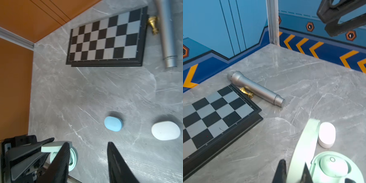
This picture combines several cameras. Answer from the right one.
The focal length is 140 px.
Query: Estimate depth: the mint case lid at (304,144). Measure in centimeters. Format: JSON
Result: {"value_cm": 8.6}
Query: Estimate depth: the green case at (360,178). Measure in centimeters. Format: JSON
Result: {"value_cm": 9.7}
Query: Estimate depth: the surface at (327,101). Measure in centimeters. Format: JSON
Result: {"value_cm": 43.8}
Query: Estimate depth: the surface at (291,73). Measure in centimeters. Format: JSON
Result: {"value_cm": 56.2}
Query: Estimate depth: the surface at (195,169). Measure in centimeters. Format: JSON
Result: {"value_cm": 32.4}
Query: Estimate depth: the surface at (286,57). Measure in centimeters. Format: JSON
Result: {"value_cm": 65.7}
